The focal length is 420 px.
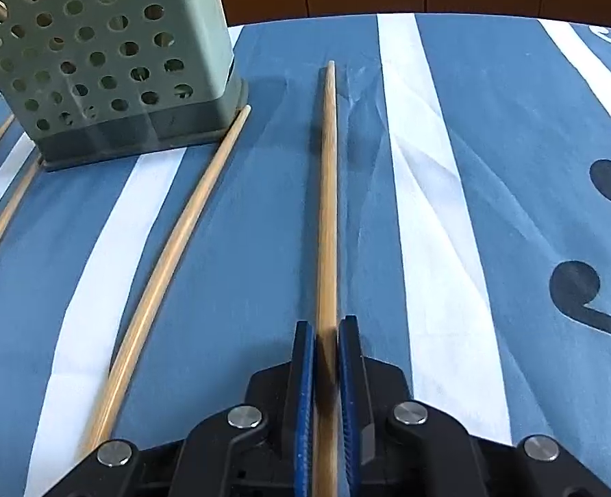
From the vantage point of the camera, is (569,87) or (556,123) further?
(569,87)

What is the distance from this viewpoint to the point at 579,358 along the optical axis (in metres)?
0.114

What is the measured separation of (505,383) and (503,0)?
144.3 centimetres

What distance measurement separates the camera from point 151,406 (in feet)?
0.421

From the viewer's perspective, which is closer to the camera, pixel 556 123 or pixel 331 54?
pixel 556 123

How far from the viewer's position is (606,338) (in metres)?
0.115

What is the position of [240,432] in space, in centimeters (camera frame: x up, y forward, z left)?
(-3.6, 7.7, 1.3)

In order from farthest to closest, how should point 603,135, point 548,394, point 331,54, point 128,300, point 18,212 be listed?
point 331,54, point 18,212, point 603,135, point 128,300, point 548,394

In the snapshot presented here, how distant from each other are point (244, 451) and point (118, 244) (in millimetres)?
130

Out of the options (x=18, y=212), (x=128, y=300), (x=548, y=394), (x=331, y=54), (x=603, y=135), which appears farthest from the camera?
(x=331, y=54)

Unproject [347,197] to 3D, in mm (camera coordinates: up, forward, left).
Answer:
(21, 173, -17)

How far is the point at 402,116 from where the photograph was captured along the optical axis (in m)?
0.202

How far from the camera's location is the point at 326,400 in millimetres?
122

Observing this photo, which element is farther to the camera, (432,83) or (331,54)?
(331,54)

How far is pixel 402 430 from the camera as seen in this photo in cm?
7.5

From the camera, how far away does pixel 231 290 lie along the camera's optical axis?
15.3 centimetres

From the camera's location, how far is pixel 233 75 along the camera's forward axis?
0.211 meters

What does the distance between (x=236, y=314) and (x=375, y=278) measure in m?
0.050

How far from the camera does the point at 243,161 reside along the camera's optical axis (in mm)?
197

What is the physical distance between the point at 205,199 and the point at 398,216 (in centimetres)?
8.2

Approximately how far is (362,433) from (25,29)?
0.703 ft

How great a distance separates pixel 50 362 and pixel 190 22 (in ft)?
0.500

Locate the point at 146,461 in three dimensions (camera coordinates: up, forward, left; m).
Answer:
(-0.043, 0.073, 0.032)
